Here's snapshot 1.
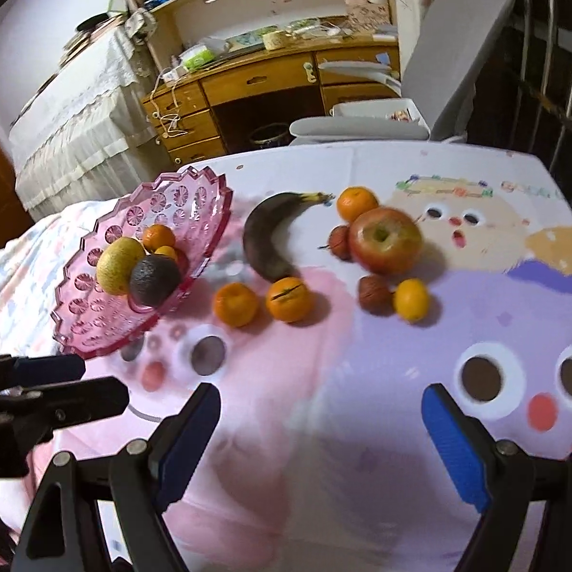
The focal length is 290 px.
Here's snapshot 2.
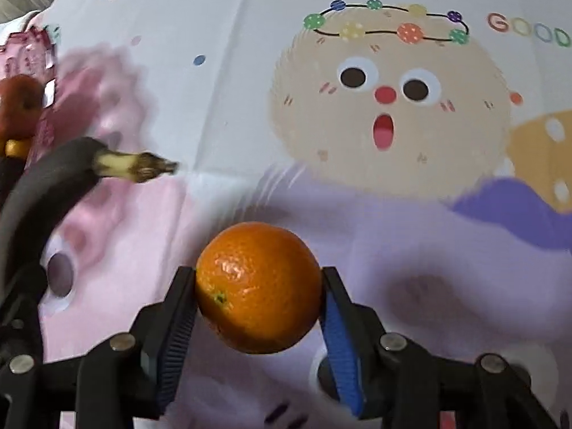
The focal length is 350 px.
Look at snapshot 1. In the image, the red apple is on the right.
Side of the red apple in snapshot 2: left.
